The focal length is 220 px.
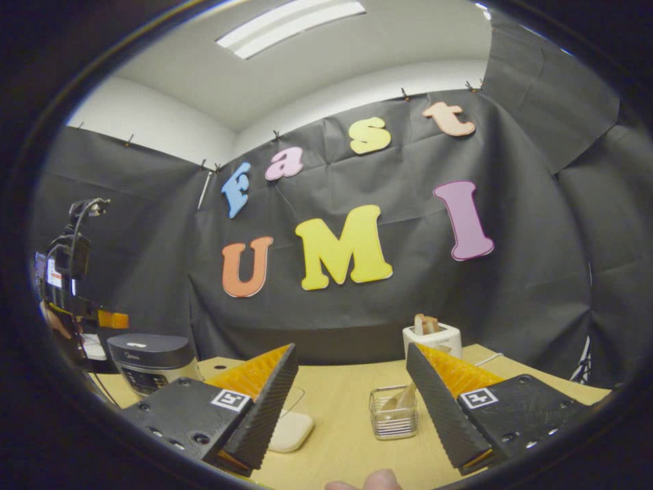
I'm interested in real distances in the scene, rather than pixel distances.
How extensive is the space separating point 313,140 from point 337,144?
7.08 inches

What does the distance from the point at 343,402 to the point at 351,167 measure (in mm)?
973

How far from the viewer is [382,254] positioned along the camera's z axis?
0.756 metres

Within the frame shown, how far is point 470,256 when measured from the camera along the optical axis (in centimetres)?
62.1

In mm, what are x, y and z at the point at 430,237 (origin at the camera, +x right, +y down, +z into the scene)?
(345, -36, 694)

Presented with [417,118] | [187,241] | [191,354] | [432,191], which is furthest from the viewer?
[187,241]

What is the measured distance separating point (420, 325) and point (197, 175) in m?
1.698

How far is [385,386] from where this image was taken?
477 mm

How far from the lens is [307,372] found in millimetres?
687

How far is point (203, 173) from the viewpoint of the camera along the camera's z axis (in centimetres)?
142.4

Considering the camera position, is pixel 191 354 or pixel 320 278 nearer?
pixel 191 354

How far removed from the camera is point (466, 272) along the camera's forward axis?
62.3 cm

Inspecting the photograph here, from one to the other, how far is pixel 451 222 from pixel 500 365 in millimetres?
543

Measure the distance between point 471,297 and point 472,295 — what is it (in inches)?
0.42

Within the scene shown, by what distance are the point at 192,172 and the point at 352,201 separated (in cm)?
124.8

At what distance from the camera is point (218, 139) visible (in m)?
2.085

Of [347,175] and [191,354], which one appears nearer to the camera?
[191,354]

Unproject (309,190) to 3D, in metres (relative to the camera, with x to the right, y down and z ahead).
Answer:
(-0.078, -0.285, 0.995)

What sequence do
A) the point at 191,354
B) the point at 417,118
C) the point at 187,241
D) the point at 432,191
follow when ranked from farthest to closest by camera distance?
1. the point at 187,241
2. the point at 417,118
3. the point at 432,191
4. the point at 191,354

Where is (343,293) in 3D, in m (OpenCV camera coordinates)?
(0.059, 0.195, 0.783)

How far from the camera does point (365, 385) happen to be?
507 mm

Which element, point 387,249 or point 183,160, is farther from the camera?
point 183,160

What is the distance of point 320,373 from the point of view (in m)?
0.662
